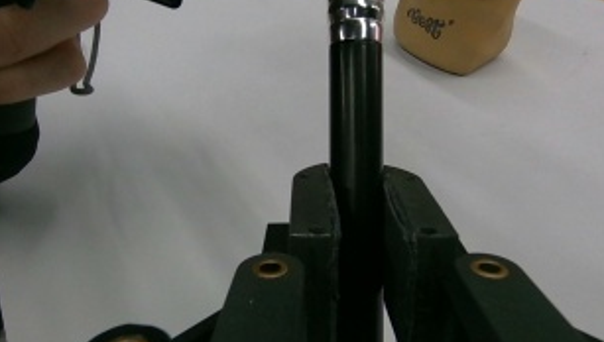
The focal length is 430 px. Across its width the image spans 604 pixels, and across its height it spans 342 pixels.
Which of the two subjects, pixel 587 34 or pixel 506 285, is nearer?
pixel 506 285

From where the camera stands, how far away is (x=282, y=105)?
286 millimetres

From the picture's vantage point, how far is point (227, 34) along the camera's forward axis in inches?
13.96

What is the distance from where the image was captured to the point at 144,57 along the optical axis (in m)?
0.333

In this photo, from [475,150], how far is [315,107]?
104 mm

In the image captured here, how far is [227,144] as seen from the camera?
10.23 inches

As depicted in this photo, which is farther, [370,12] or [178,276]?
[178,276]

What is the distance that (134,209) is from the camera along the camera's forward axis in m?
0.226

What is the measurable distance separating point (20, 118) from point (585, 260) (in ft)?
0.838

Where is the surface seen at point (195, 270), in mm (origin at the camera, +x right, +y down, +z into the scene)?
(-49, 46, 199)

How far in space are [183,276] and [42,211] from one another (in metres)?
0.092

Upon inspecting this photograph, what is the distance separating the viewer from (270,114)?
0.278 meters

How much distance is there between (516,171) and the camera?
23.6cm

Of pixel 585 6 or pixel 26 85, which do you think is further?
pixel 585 6

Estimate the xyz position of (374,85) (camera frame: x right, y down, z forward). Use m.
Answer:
(0.014, -0.016, 0.080)

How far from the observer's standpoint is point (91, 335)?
0.586 ft

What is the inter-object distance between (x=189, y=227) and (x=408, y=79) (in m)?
0.183

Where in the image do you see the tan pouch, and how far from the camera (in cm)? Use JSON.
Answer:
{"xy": [467, 2], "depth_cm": 26.9}
